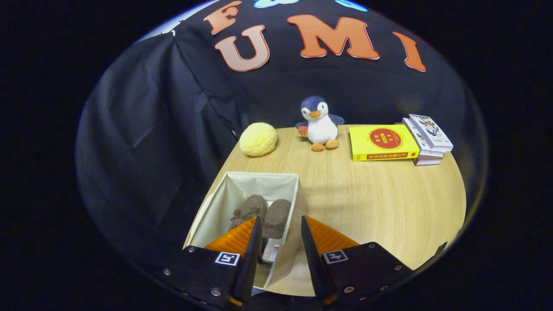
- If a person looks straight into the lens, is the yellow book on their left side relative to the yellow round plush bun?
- Yes.
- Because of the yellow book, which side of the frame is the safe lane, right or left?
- Left.
